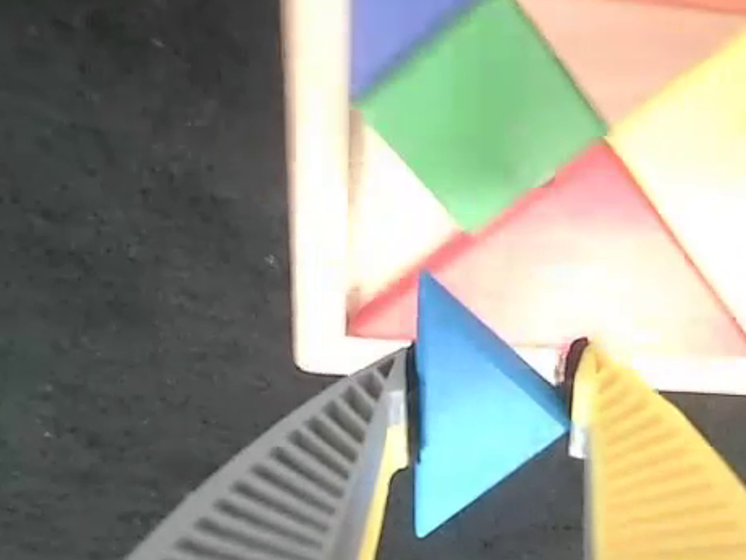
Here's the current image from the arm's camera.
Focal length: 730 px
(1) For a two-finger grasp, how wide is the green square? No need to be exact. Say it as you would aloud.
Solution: Four centimetres
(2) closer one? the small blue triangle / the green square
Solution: The small blue triangle
